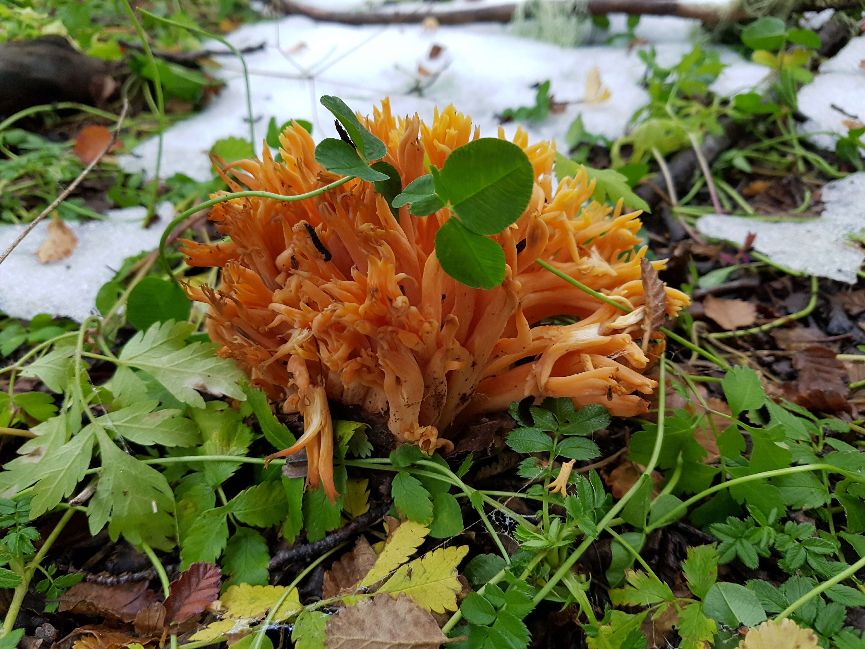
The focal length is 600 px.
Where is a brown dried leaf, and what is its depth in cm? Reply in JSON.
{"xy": [108, 600], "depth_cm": 15.9}
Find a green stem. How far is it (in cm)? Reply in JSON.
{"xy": [624, 499], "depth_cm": 15.4}
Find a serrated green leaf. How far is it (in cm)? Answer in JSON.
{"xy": [182, 363], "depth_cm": 17.9}
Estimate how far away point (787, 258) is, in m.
0.24
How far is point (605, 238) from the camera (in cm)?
17.8
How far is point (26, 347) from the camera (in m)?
0.22
